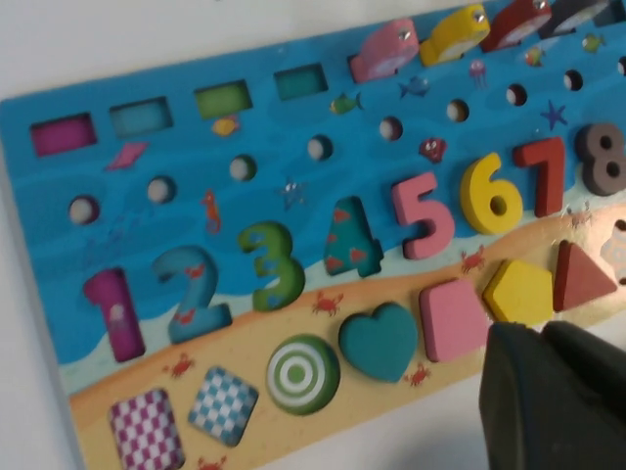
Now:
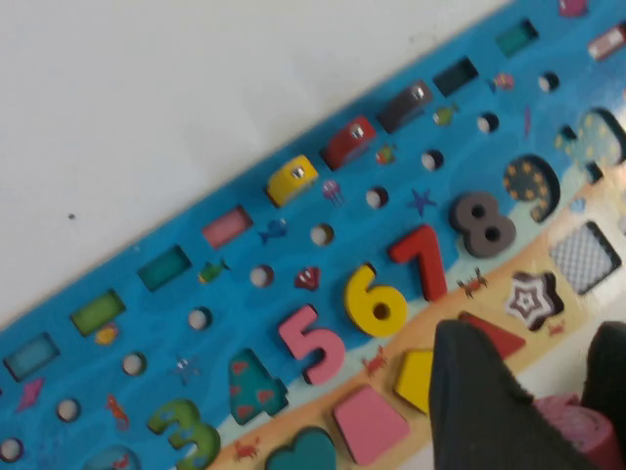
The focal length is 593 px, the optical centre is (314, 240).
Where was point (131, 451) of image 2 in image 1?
[211, 261]
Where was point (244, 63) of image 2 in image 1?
out of view
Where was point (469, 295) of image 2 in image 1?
[575, 226]
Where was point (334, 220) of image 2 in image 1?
[471, 101]
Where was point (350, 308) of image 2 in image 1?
[470, 192]
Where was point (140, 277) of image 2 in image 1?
[275, 80]
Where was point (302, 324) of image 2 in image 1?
[421, 190]
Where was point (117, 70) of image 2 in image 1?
out of view
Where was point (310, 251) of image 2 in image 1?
[442, 122]
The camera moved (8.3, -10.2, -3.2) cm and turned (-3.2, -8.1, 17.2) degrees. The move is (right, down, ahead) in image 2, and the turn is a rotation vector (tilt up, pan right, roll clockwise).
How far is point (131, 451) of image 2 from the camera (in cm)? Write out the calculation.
Same point in image 1: (211, 261)
Lens distortion: small
With the camera's turn undone = (211, 261) rotated by (3.2, 8.1, -17.2) degrees = (300, 245)
Parallax in y = 245 - 451 = -206 px
Pixels from centre = 245 - 240 = 5 px
Depth = (focal length * move down - pixels from centre * move ahead) / parallax = (593 * (-10.2) - 5 * (-3.2)) / (-206) = (-6048.6 - (-16)) / (-206) = -6032.6 / (-206) = 29.3 cm
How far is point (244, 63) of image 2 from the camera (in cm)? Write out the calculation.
Same point in image 1: out of view, so can't triangulate
Estimated depth: about 32.7 cm
